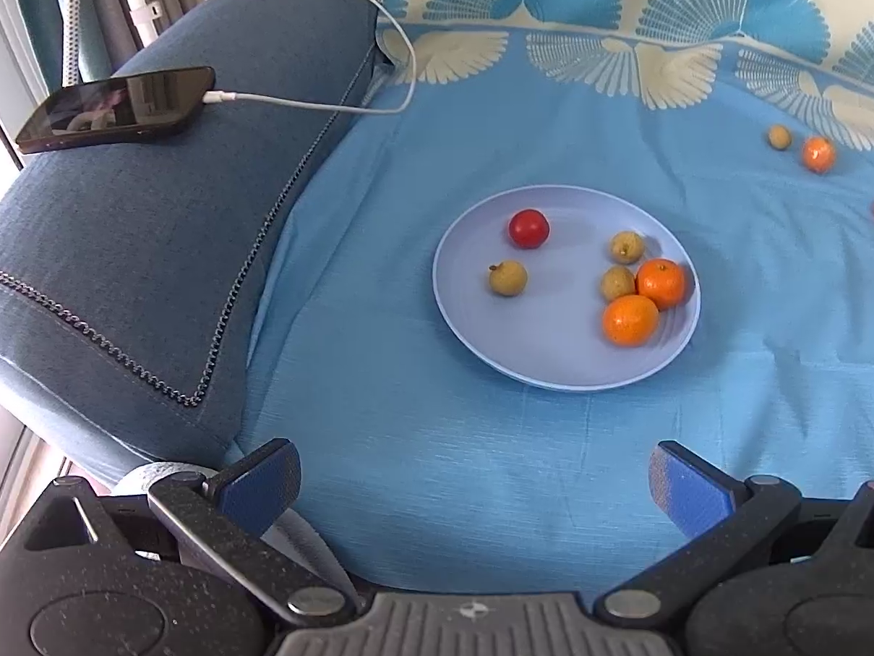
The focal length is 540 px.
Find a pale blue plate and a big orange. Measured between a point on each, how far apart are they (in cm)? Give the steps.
Pale blue plate: pixel (543, 335), depth ≈ 37.4 cm
Big orange: pixel (631, 316), depth ≈ 35.2 cm
Gap across the image ≈ 5.9 cm
Depth gap = 37.4 − 35.2 = 2.2 cm
Distance = √(gap across the image² + depth gap²) = √(5.9² + 2.2²) = 6.3 cm
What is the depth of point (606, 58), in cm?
60.4
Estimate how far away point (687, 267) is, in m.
0.387
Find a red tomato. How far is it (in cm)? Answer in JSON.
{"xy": [527, 228], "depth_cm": 41.4}
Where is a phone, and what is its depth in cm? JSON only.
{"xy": [141, 107], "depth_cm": 29.5}
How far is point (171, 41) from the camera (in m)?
0.376
